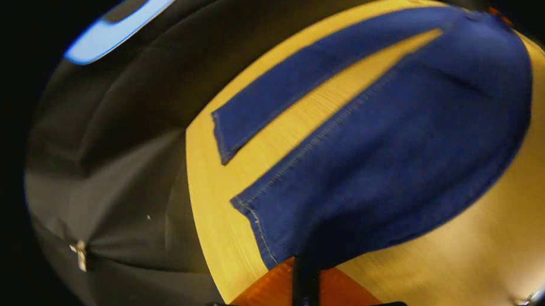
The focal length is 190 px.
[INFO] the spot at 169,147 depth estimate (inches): 19.0
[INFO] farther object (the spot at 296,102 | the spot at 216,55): spot at 216,55
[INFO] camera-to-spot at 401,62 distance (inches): 7.0
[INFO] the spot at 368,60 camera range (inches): 8.6
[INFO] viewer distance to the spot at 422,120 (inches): 5.2
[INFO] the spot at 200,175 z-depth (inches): 12.6
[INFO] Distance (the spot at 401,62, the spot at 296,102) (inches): 6.2
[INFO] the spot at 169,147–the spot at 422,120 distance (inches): 21.7
